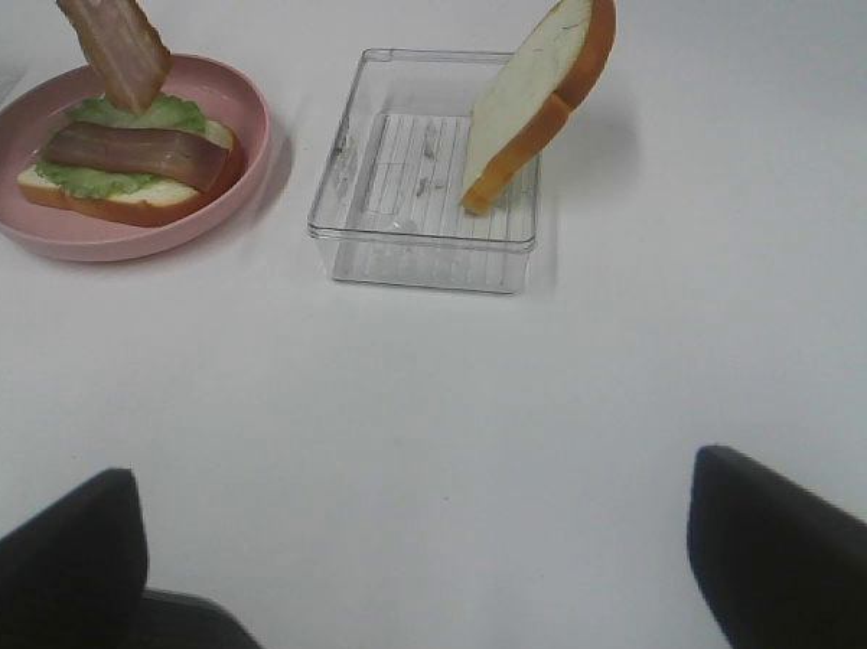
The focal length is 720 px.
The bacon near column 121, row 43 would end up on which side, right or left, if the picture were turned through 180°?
right
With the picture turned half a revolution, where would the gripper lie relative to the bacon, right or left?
left
